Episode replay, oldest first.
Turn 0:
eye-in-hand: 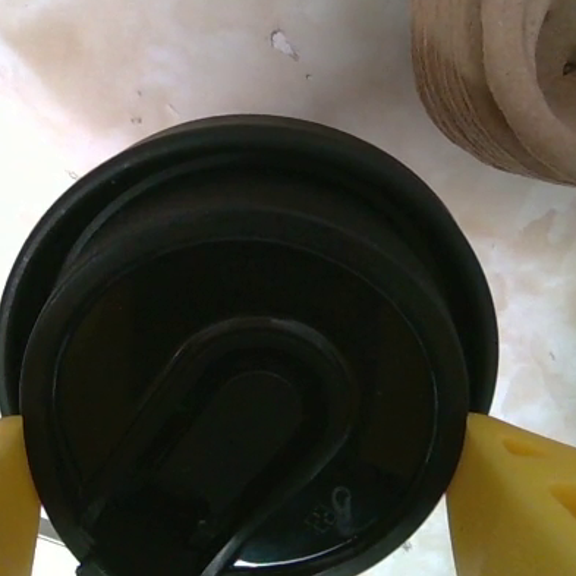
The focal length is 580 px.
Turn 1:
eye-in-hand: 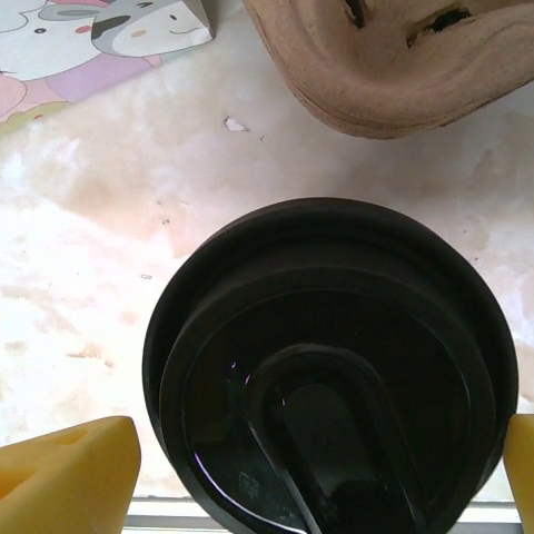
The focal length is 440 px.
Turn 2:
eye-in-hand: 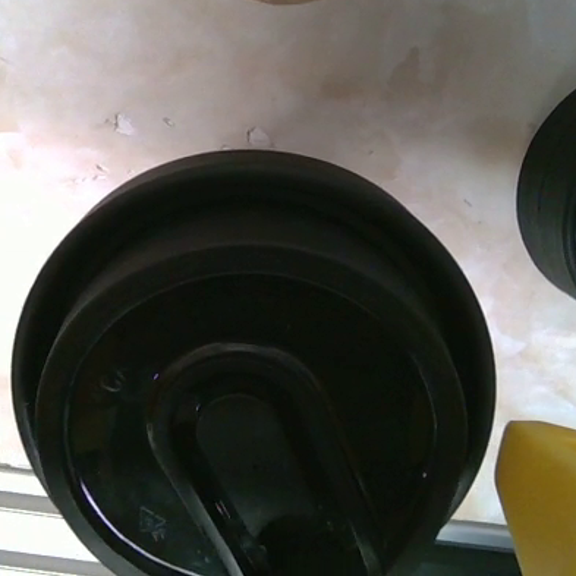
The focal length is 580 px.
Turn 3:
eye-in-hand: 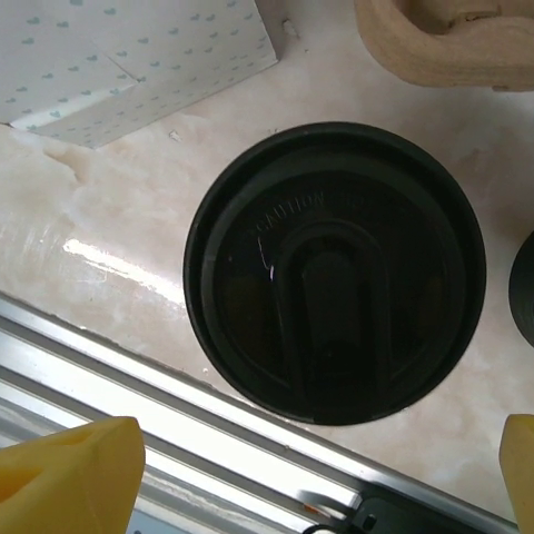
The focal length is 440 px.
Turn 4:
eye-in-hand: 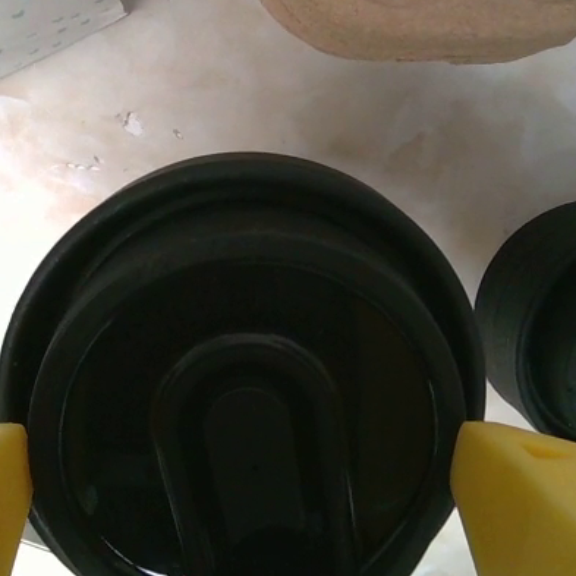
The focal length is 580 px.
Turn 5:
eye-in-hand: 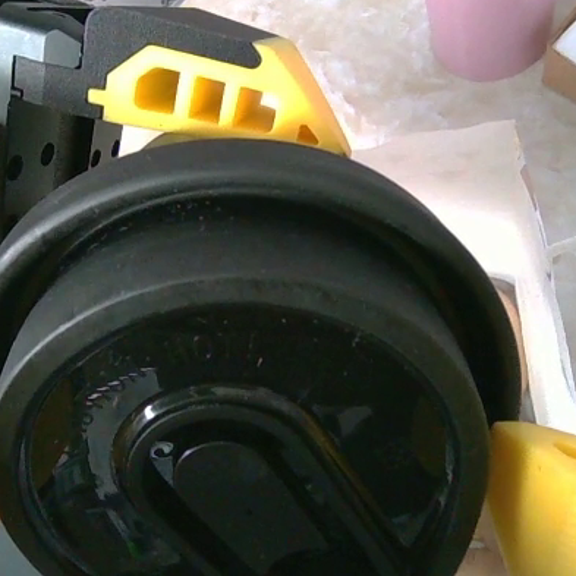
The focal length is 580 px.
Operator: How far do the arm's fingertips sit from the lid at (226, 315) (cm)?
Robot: 3.5
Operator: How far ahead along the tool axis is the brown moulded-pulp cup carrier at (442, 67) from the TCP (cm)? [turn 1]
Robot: 5.5
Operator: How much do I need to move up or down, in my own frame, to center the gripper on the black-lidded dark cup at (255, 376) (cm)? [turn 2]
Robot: 1.4 up
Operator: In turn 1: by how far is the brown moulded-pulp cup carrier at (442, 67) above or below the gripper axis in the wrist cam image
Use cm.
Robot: 7.1 up
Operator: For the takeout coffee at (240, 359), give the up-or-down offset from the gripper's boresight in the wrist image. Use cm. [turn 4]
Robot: 1.7 up
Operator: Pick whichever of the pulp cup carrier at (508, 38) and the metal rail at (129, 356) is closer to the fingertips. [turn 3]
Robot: pulp cup carrier
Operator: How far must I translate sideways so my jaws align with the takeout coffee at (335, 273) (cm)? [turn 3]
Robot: 0.4 right
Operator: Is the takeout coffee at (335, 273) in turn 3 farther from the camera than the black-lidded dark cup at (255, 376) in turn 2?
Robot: Yes.
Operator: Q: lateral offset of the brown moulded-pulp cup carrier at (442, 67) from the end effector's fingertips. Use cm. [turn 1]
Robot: 3.1 right
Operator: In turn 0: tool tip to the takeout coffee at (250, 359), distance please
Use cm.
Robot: 1.9
